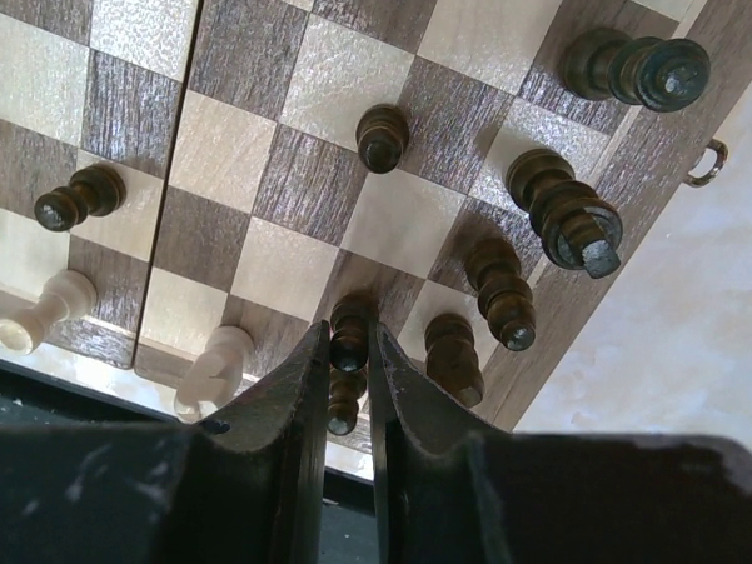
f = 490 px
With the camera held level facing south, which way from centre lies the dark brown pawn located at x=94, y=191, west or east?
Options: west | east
east

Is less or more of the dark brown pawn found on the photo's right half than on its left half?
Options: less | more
less

